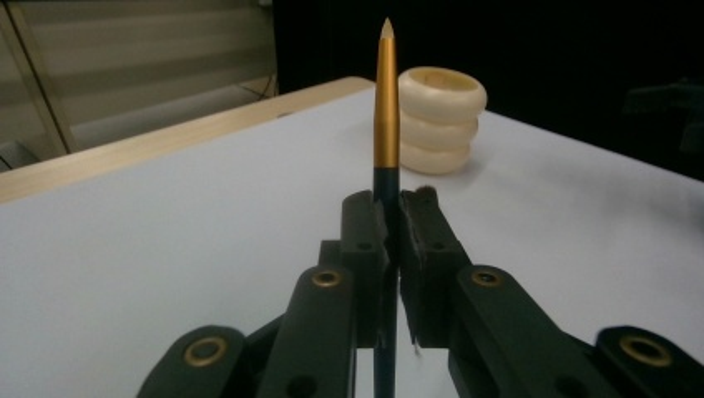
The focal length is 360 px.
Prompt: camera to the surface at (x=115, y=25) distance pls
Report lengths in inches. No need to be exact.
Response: 49 inches

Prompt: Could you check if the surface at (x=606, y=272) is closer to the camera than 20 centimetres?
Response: no

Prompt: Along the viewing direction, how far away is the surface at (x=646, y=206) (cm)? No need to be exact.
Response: 41 centimetres

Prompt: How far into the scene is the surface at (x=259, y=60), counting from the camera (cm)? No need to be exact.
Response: 176 centimetres

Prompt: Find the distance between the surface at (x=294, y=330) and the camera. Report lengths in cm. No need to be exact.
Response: 6 centimetres

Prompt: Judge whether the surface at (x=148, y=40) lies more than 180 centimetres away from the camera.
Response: no

